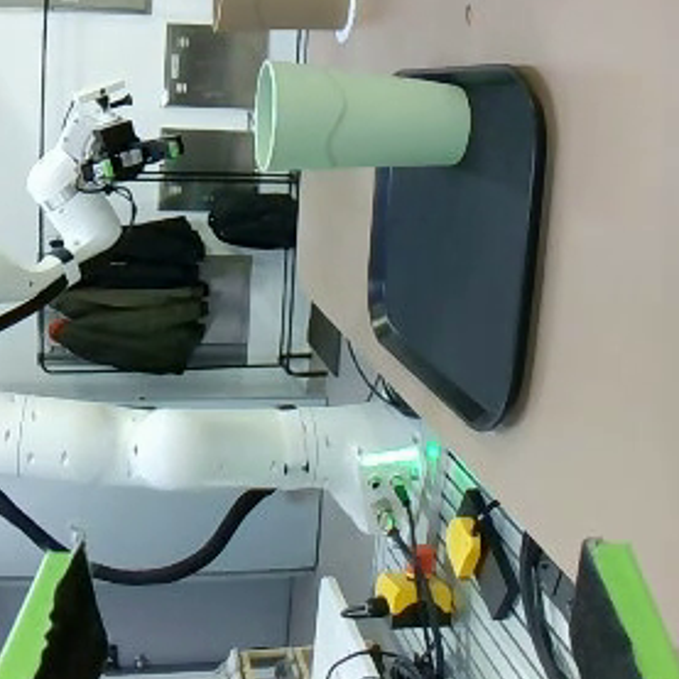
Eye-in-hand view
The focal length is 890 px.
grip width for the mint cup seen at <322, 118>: 2.7 inches
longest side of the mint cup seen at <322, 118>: 6.7 inches
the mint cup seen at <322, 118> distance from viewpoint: 25.0 inches
